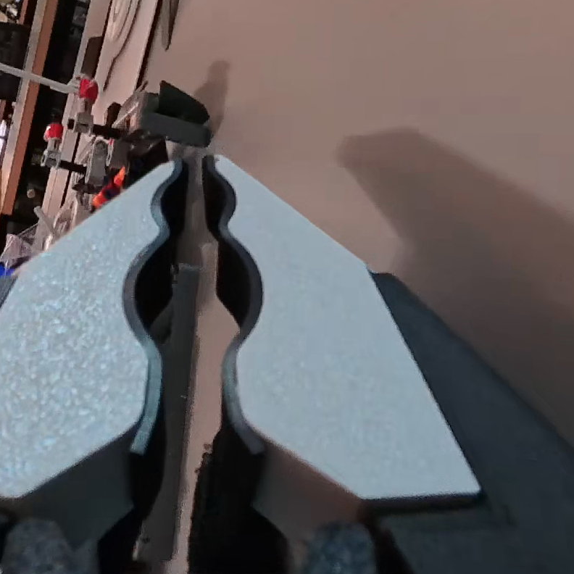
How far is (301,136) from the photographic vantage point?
17.3 centimetres

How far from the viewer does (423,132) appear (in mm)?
129

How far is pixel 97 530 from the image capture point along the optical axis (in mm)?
75

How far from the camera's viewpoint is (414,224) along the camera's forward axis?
0.420 feet

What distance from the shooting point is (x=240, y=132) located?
0.21 metres

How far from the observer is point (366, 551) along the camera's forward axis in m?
0.06

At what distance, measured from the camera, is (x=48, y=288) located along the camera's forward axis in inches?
3.44
